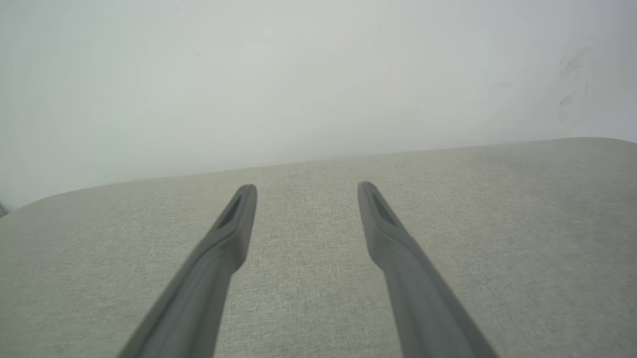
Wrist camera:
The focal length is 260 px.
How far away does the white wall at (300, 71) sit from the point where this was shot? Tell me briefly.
Somewhere near 49.1 cm.

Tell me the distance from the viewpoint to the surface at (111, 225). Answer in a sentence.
The surface at (111, 225) sits about 28.3 cm away.

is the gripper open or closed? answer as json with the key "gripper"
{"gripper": "open"}

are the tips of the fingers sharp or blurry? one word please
blurry

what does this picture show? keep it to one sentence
two grey gripper fingers reach out over a plain greyish-beige surface with a pale wall behind it.

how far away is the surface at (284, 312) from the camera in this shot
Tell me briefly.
About 18.3 cm from the camera.

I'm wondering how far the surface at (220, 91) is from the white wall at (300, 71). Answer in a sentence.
I get 16.2 cm.

